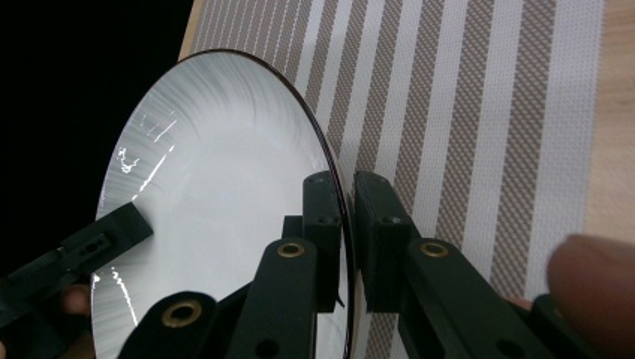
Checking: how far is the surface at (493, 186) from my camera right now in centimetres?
Depth: 12.9 centimeters.
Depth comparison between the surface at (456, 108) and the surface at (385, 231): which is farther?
The surface at (456, 108) sits farther back.
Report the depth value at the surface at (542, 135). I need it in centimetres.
It's 12.2 centimeters away.
